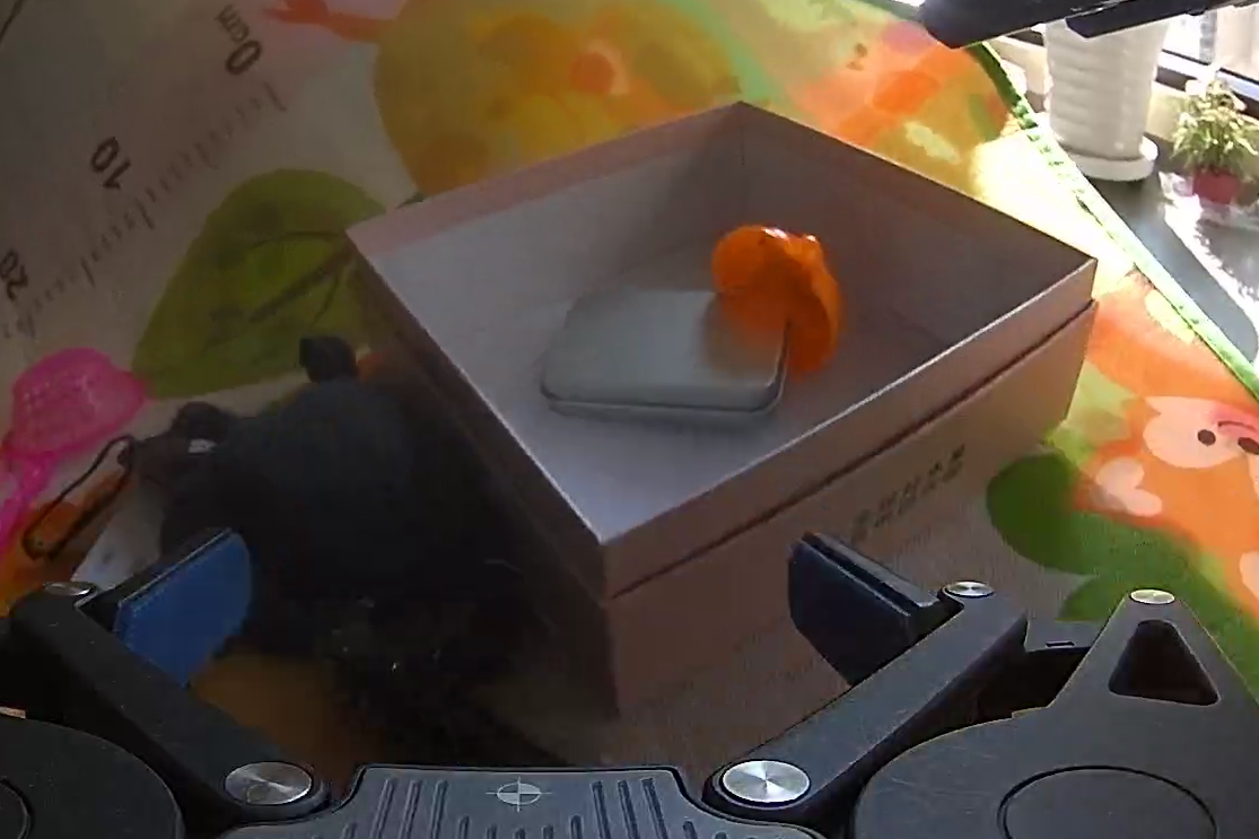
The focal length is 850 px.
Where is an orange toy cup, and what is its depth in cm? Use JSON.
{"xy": [779, 293], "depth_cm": 31.5}
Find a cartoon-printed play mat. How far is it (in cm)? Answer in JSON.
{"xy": [85, 130], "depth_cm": 45.7}
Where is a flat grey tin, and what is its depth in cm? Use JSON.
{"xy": [659, 363], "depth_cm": 30.8}
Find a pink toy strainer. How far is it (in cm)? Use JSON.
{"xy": [57, 425], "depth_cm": 34.1}
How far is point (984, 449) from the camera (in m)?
0.231
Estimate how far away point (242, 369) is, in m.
0.396
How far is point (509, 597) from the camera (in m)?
0.229
